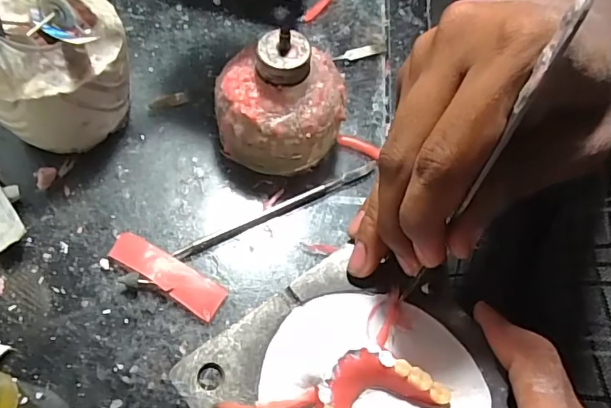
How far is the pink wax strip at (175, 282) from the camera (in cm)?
27.4
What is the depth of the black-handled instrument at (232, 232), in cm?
28.8
